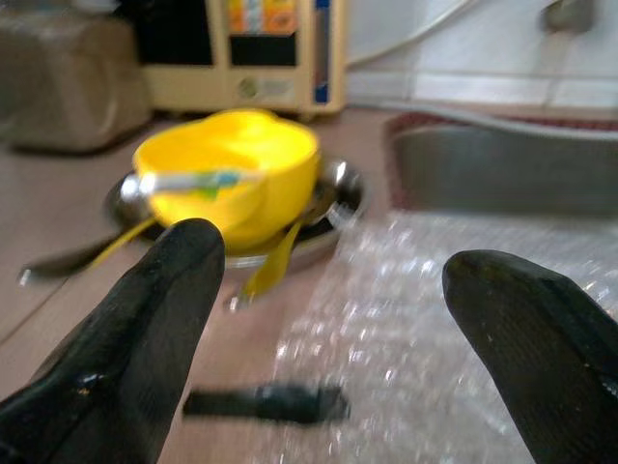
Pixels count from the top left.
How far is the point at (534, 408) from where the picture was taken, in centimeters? Depth: 7.1 centimeters.
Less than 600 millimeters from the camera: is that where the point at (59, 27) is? Yes.
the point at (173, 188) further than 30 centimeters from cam No.
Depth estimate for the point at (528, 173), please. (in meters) It's 0.505 meters away.
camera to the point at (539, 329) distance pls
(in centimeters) The point at (539, 329) sits about 6.8 centimeters away.
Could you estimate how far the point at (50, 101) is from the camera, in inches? 13.0 inches from the camera.
